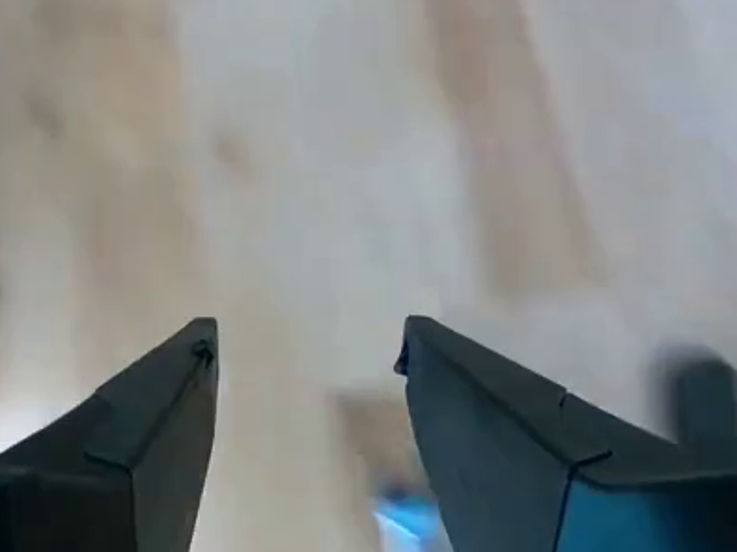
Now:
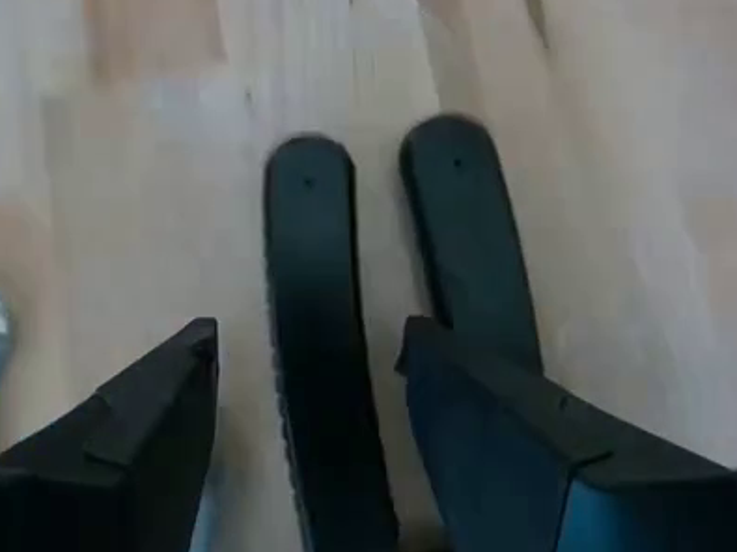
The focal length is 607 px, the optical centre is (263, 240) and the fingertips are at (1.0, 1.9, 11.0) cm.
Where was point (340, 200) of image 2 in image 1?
[723, 398]
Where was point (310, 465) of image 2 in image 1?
out of view
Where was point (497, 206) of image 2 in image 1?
out of view
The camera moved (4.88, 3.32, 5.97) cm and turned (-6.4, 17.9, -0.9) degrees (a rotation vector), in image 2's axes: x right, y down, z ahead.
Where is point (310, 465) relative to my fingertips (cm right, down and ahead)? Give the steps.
Match in image 1: out of view, so can't triangulate
Depth by eye ~ 11.4 cm
Right of the camera = (x - centre x) * depth / focal length = (310 - 263) * 11.4 / 607 = 0.9 cm
Down from the camera = (y - centre y) * depth / focal length = (465 - 240) * 11.4 / 607 = 4.2 cm
From the fingertips = (right, down, depth) - fingertips = (0.9, 4.2, 11.4) - (1.0, 1.9, 11.0) = (-0.1, 2.3, 0.4) cm
Would closing now pinch that exact spot? no
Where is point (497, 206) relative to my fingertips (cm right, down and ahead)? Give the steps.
Match in image 1: out of view, so can't triangulate
Depth by eye ~ 11.8 cm
Right of the camera = (x - centre x) * depth / focal length = (497 - 263) * 11.8 / 607 = 4.5 cm
Down from the camera = (y - centre y) * depth / focal length = (206 - 240) * 11.8 / 607 = -0.7 cm
From the fingertips = (right, down, depth) - fingertips = (4.5, -0.7, 11.8) - (1.0, 1.9, 11.0) = (3.5, -2.6, 0.8) cm
Would closing now pinch that exact spot? no
